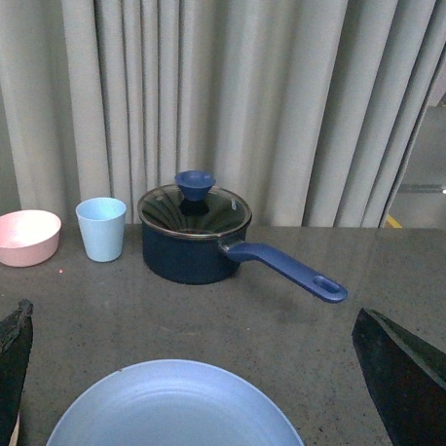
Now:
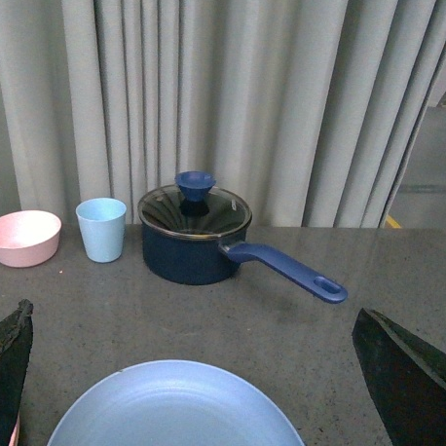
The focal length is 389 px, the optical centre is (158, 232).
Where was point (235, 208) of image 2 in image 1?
[235, 208]
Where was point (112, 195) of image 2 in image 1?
[112, 194]
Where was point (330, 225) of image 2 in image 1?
[330, 224]
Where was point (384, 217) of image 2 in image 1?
[384, 217]
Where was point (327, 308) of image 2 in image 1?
[327, 307]
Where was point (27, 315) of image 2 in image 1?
on the gripper
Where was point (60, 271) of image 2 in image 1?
[60, 270]
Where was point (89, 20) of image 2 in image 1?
[89, 20]
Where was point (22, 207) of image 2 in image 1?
[22, 207]
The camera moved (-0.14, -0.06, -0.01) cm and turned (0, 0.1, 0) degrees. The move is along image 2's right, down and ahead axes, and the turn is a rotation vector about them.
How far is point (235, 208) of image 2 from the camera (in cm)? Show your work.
Same point in image 1: (235, 208)
Lens distortion: small
Without the rotation = (235, 208) rotated by (0, -0.1, 0) degrees = (234, 208)
Shift in x = 234 - 235 = -1 px, too small to triangulate
Depth by eye: about 59.1 cm
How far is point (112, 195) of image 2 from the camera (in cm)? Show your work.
Same point in image 1: (112, 194)
Lens distortion: small
Without the rotation = (112, 194) rotated by (0, -0.1, 0) degrees = (111, 194)
Shift in x = 111 - 112 = -1 px, too small to triangulate
Depth by eye: about 70.6 cm
